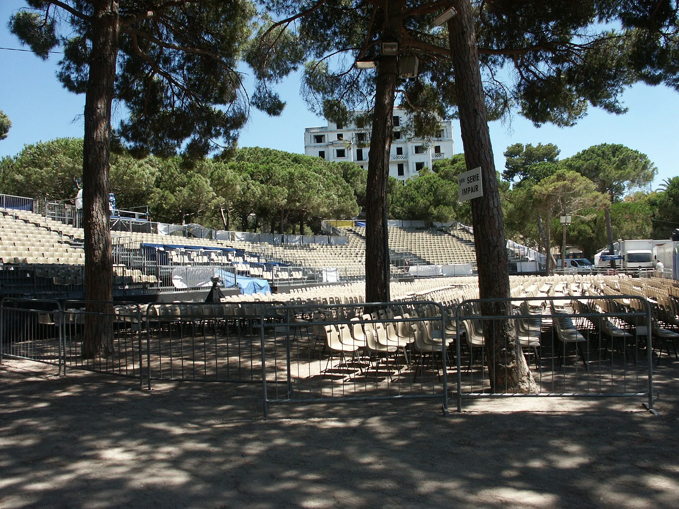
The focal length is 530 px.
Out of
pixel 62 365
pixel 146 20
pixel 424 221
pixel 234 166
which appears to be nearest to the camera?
pixel 62 365

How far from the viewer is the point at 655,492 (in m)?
3.13

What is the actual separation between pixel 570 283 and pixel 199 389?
58.4ft

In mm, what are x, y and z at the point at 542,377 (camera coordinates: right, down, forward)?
(2471, 1497, 6430)

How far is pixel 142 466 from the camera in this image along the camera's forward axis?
3768 mm

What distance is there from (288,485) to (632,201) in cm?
6194

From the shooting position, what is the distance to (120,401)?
5660 millimetres

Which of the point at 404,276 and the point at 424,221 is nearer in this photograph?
the point at 404,276

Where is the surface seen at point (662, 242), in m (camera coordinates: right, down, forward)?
(19.16, -0.72, 31.28)

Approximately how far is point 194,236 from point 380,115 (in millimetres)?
23811

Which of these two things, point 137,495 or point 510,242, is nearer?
point 137,495

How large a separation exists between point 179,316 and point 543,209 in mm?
35633

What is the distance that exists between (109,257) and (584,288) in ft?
49.1

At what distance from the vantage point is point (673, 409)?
484cm

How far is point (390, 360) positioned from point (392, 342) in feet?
3.80

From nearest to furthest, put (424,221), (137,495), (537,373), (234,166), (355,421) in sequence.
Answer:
(137,495), (355,421), (537,373), (234,166), (424,221)

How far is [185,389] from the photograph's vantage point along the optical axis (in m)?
6.26

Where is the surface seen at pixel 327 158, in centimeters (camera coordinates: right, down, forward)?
(-183, -1448, 7988)

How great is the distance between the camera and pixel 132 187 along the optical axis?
115 ft

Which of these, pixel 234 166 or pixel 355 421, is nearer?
pixel 355 421

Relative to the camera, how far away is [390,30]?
9.34 m

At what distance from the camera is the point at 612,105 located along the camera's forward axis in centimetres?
1169

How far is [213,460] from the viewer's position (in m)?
3.85
